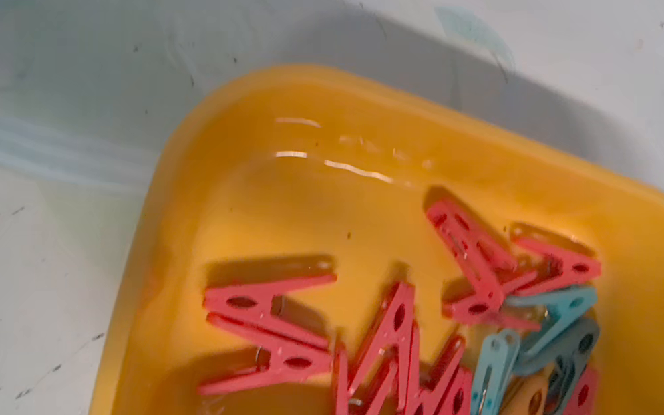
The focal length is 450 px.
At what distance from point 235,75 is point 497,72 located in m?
0.140

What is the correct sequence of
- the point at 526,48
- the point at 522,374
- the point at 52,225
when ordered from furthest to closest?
the point at 526,48
the point at 522,374
the point at 52,225

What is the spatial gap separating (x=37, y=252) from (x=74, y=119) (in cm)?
5.2

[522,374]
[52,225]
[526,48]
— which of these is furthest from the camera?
[526,48]

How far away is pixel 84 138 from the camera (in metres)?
0.205

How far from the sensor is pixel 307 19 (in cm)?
22.2

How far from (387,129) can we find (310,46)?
0.066 metres

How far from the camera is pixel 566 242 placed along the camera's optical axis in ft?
0.790

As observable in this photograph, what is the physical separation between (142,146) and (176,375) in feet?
0.303

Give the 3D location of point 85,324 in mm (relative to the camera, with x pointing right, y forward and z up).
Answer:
(-97, 203, -44)

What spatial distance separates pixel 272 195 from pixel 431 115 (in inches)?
3.31

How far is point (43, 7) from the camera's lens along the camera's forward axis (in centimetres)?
20.4

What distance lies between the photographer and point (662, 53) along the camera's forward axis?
0.879 feet

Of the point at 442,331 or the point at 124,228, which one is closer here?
the point at 124,228

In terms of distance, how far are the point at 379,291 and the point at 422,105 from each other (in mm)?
94

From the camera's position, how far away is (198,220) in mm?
204

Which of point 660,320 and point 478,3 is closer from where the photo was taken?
point 660,320

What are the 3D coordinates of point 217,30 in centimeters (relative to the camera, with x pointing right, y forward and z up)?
(-5.0, 21.5, 7.5)

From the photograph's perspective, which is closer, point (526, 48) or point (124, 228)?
point (124, 228)

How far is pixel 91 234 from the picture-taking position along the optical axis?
0.205 m

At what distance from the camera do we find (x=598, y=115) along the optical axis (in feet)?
0.840

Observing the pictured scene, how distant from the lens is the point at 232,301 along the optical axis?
0.206 m

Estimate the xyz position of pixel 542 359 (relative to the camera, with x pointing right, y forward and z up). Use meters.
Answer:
(0.112, 0.223, -0.076)
